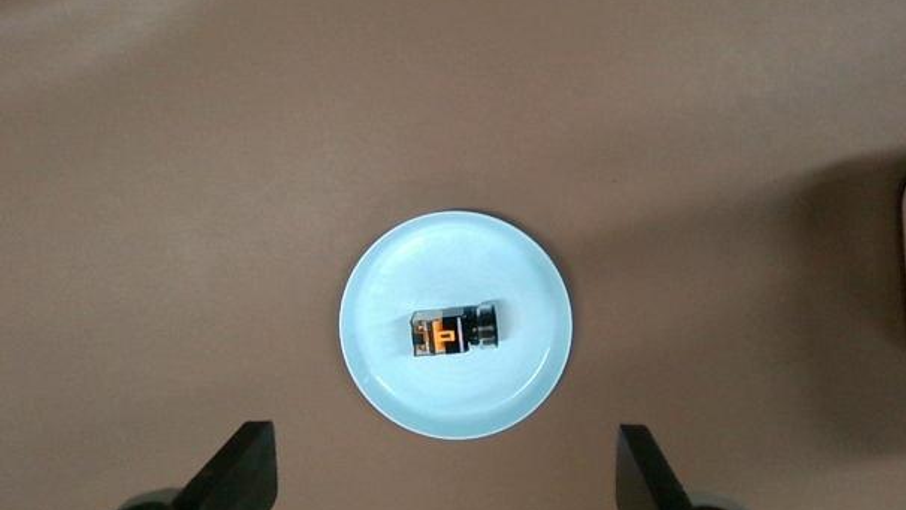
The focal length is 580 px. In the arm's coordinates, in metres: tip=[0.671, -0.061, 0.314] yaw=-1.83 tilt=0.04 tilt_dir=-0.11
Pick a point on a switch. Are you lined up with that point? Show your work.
Switch: at (453, 331)
Going straight down, the gripper lands at: (473, 294)
Offset right in the picture ~ -0.015 m
Offset up in the picture ~ -0.024 m
Picture right, in the arm's axes = (cos(yaw), sin(yaw)) = (cos(-1.83), sin(-1.83)) = (-0.256, -0.967)
Picture up, in the arm's axes = (-sin(yaw), cos(yaw)) = (0.967, -0.256)
Move = offset right * picture right + offset up * picture up = -0.015 * (-0.256, -0.967) + (-0.024) * (0.967, -0.256) = (-0.019, 0.021) m
Goal = tip + move = (0.671, -0.061) + (-0.019, 0.021) = (0.652, -0.040) m
Length of the move = sqrt((-0.019)**2 + 0.021**2) = 0.028 m
Lined up (within 0.02 m)? 0.028 >= 0.02, so no
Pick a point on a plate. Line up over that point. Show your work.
Plate: at (447, 253)
Going straight down, the gripper lands at: (473, 294)
Offset right in the picture ~ -0.020 m
Offset up in the picture ~ 0.033 m
Picture right, in the arm's axes = (cos(yaw), sin(yaw)) = (cos(-1.83), sin(-1.83)) = (-0.256, -0.967)
Picture up, in the arm's axes = (-sin(yaw), cos(yaw)) = (0.967, -0.256)
Move = offset right * picture right + offset up * picture up = -0.020 * (-0.256, -0.967) + 0.033 * (0.967, -0.256) = (0.037, 0.011) m
Goal = tip + move = (0.671, -0.061) + (0.037, 0.011) = (0.708, -0.050) m
Length of the move = sqrt(0.037**2 + 0.011**2) = 0.039 m
Lined up already (within 0.02 m)? 0.039 >= 0.02, so no
